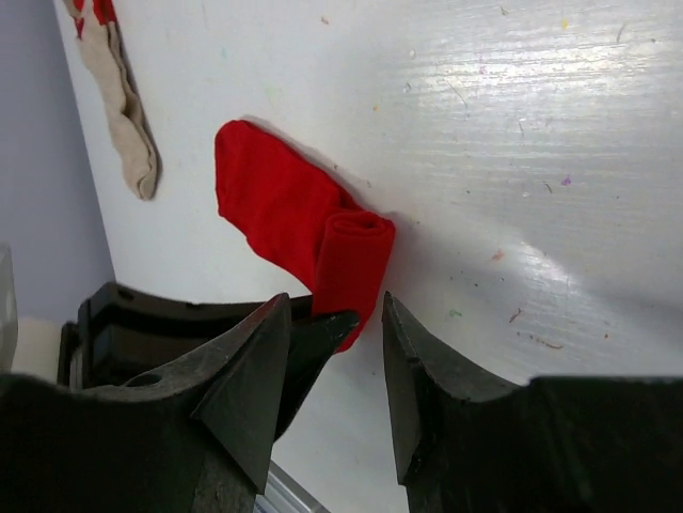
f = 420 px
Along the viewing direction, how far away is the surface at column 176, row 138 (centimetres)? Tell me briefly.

The camera is 37 centimeters from the surface at column 176, row 138.

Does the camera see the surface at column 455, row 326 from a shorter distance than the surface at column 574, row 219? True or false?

False.

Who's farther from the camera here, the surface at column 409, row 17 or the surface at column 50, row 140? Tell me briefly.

It would be the surface at column 50, row 140.

